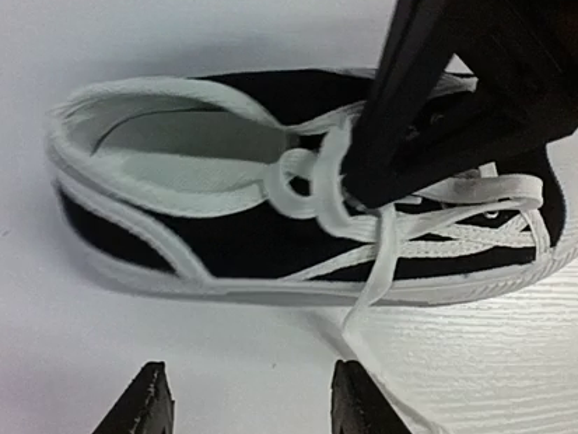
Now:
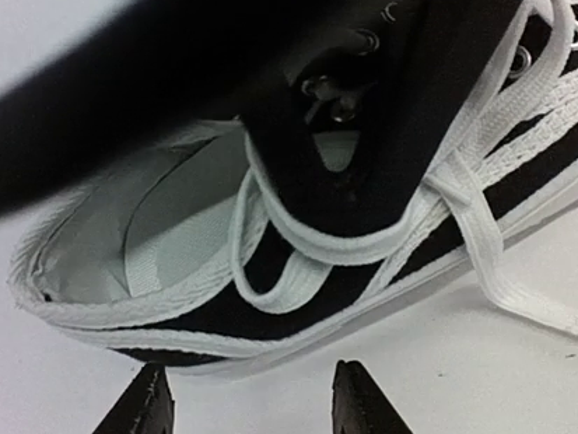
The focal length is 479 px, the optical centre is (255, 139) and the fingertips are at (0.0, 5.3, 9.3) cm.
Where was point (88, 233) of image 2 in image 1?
[108, 113]
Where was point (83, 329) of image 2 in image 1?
[82, 179]
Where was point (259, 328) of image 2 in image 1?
[215, 260]
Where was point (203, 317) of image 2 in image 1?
[193, 227]
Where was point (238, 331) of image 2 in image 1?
[204, 253]
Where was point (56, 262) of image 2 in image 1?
[81, 120]
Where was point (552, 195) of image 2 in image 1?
[423, 286]
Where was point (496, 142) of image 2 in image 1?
[419, 235]
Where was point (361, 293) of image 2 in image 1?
[292, 273]
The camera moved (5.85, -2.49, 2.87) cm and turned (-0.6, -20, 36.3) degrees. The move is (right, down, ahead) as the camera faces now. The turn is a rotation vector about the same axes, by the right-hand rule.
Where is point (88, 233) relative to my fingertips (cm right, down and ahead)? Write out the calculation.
In image 1: (108, 113)
Lens distortion: small
With the camera's turn undone = (108, 113) rotated by (0.6, 20, -36.3) degrees = (280, 147)
Shift in x = 280 - 88 = 192 px
Pixels from centre = 280 - 255 = 25 px
Depth = (focal length · move right - pixels from centre · move ahead) / shift = (479 · 5.85 - 25 · 2.87) / 192 = (2802.15 - 71.75) / 192 = 2730.4 / 192 = 14.2 cm
Right of the camera ≈ -5.2 cm
Down from the camera ≈ 2.9 cm
Offset = (right, down, depth) - fingertips = (-5.2, 2.9, 14.2) - (0.0, 5.3, 9.3) = (-5.2, -2.4, 4.9) cm
Between the fingers? no
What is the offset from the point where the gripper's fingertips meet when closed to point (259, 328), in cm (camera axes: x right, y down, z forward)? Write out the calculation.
In image 1: (215, 260)
Lens distortion: small
With the camera's turn undone = (215, 260) rotated by (0.6, 20, -36.3) degrees = (458, 208)
Shift in x = 458 - 259 = 199 px
Pixels from centre = 458 - 255 = 203 px
Depth = (focal length · move right - pixels from centre · move ahead) / shift = (479 · 5.85 - 203 · 2.87) / 199 = (2802.15 - 582.61) / 199 = 2219.54 / 199 = 11.2 cm
Right of the camera ≈ 0.1 cm
Down from the camera ≈ 4.7 cm
Offset = (right, down, depth) - fingertips = (0.1, 4.7, 11.2) - (0.0, 5.3, 9.3) = (0.1, -0.6, 1.9) cm
Between the fingers? no
